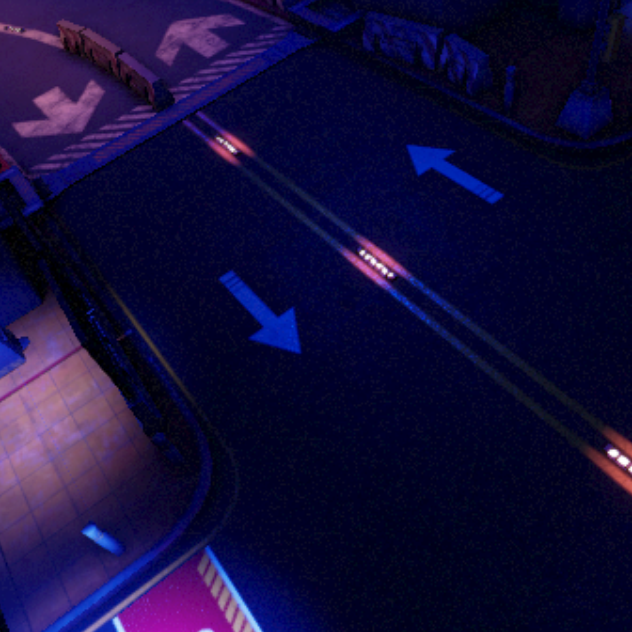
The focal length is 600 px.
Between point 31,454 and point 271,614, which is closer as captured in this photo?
point 271,614

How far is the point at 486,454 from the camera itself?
9902 mm

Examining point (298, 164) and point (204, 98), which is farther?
point (204, 98)

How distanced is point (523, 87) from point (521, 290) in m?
6.32

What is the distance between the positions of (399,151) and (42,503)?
11.1 m

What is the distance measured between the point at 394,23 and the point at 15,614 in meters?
16.1

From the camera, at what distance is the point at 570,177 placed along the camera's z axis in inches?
527

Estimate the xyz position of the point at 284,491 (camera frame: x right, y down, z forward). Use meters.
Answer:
(-0.54, 3.01, 10.09)

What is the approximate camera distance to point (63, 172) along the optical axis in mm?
17033

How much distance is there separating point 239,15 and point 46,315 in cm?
1305

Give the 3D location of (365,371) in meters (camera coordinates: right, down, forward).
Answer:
(0.91, 1.07, 11.28)

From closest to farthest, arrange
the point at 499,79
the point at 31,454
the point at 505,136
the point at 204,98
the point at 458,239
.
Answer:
the point at 31,454 < the point at 458,239 < the point at 505,136 < the point at 499,79 < the point at 204,98

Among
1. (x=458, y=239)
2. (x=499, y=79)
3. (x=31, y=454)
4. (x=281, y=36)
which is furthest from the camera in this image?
(x=281, y=36)

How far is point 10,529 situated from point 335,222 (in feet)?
29.6

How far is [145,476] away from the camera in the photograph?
10.5 m

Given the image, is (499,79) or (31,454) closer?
(31,454)

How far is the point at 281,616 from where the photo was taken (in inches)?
350

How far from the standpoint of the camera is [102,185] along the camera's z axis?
1642cm

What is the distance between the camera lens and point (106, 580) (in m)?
9.48

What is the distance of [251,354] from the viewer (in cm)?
1201

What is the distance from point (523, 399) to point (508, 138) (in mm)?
7049

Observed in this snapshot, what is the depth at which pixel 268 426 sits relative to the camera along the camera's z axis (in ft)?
35.9

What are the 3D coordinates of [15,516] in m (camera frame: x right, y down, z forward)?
(-5.41, 3.62, 10.48)
